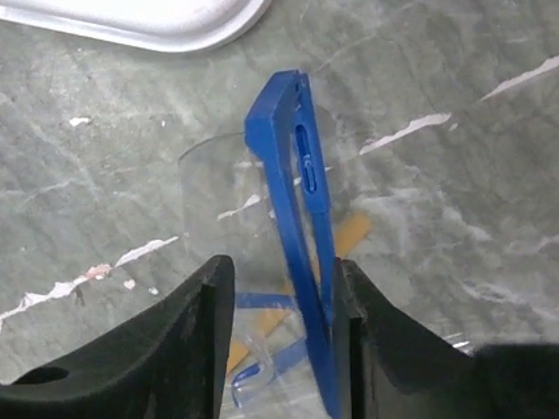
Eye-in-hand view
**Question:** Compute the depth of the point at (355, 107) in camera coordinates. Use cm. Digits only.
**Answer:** 18.1

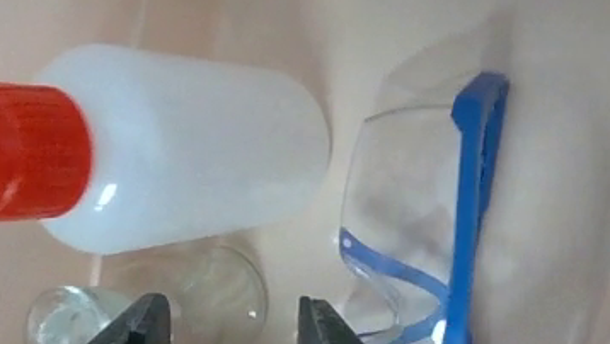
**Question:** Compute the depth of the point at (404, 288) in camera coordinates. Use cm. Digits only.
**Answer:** 26.3

